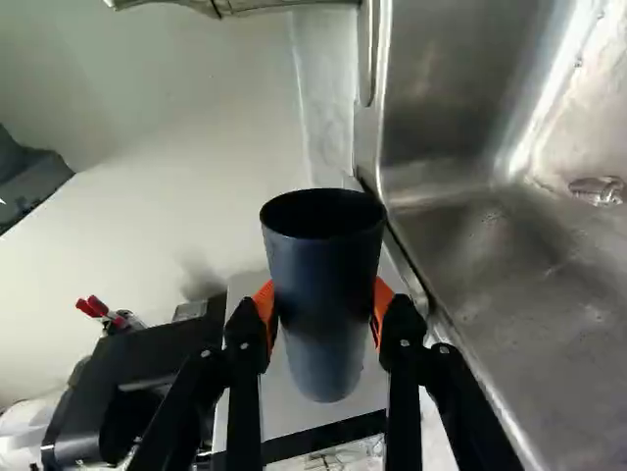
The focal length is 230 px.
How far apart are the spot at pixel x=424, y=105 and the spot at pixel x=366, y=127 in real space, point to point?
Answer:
8.8 cm.
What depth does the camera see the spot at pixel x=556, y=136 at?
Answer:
27.9 cm.
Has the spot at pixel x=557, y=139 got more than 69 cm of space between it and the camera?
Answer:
No.
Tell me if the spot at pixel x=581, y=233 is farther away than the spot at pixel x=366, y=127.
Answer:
No.
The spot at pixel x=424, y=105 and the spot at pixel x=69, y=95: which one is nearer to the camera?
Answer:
The spot at pixel x=424, y=105.
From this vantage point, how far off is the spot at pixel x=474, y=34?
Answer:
25.2 cm.
